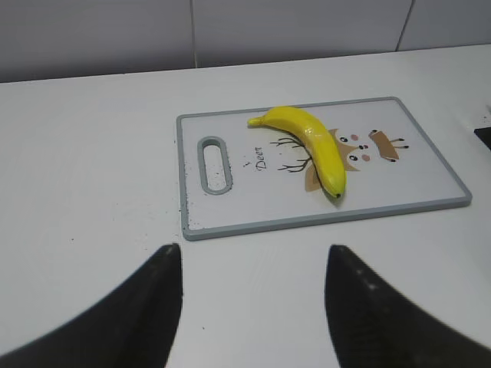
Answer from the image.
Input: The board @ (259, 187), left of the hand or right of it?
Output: right
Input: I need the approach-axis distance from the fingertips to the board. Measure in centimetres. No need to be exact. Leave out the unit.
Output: 35
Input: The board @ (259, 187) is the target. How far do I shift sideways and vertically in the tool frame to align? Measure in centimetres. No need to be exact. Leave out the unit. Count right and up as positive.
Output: [1, -12]
